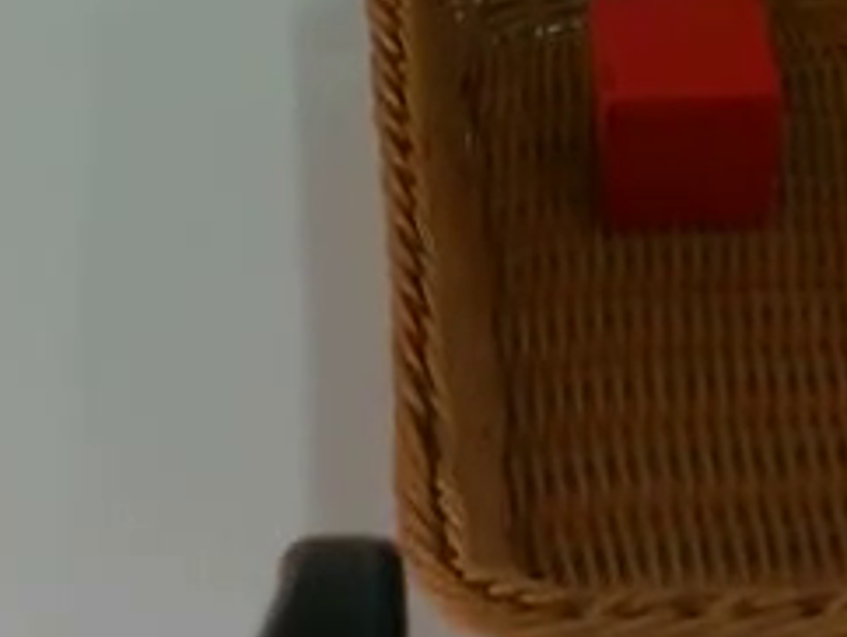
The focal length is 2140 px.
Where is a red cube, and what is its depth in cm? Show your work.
Location: (691, 106)
Edge pixels: (595, 109), (781, 102)
Size in pixels = sqrt((781 - 595)^2 + (109 - 102)^2) = 186 px
Real size ≈ 5.1 cm
Distance = focal length * real size / size in pixels = 2140 * 5.1 / 186 = 58.7 cm
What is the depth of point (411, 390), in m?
0.524
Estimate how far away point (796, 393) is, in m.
0.583
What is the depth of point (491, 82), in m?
0.684
